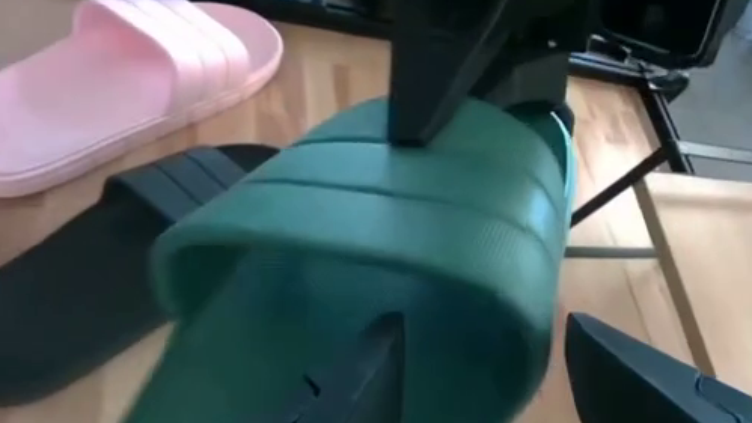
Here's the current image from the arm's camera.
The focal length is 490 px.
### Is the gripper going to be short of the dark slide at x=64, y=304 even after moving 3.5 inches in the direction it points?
Yes

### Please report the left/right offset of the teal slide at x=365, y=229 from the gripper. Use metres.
0.029 metres left

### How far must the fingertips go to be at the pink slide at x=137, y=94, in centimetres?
40.1 centimetres

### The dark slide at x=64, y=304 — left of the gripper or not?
Yes

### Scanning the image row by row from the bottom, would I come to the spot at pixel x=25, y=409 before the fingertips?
Yes

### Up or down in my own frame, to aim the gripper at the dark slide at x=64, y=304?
Down

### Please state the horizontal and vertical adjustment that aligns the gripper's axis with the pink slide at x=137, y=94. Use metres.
0.258 metres left, 0.039 metres up

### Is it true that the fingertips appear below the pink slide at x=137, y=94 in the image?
Yes

